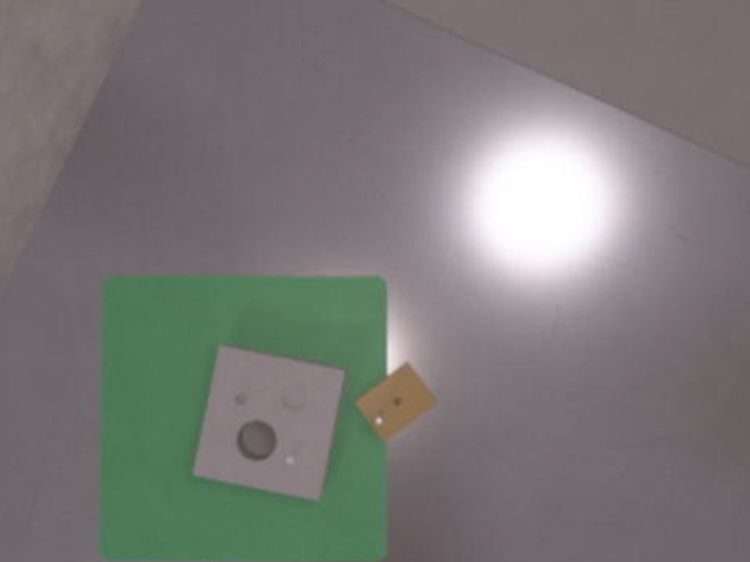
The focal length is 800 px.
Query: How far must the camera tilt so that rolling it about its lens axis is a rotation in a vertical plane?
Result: Roughly 87 degrees.
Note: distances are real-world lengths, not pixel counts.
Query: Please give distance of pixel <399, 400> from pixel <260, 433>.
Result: Roughly 136 millimetres.
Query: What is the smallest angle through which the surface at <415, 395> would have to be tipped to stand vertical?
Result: Roughly 90 degrees.
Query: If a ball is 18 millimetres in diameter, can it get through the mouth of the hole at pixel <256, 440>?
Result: Yes.
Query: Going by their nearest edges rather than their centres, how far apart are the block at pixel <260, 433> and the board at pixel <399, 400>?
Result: Roughly 13 millimetres.
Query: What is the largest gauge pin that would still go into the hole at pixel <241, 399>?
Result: Roughly 11 millimetres.
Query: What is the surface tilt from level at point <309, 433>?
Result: Roughly 0 degrees.
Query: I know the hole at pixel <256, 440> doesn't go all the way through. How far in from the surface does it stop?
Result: Roughly 29 millimetres.
